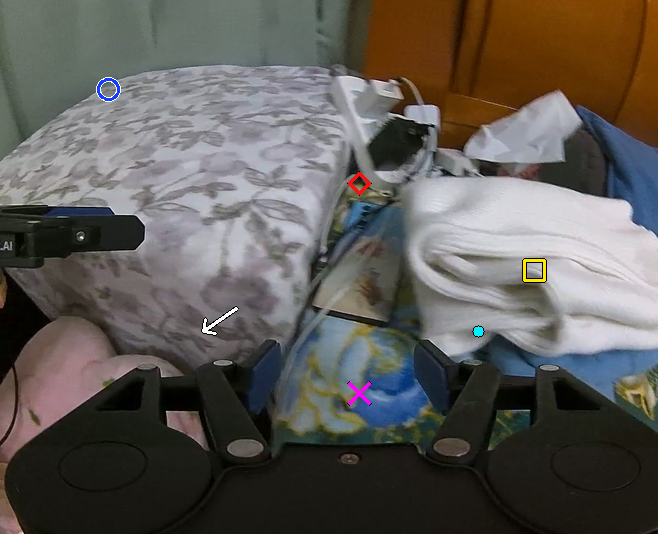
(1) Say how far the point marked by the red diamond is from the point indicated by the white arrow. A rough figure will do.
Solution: 263 millimeters
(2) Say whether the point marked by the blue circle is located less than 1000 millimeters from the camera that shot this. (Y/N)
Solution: Y
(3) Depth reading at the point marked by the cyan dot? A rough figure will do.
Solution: 223 millimeters
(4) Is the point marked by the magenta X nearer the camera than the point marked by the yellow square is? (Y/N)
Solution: N
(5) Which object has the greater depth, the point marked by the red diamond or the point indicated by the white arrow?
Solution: the point marked by the red diamond
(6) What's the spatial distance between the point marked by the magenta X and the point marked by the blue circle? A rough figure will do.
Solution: 869 millimeters
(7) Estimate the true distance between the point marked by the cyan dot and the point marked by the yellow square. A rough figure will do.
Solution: 57 millimeters
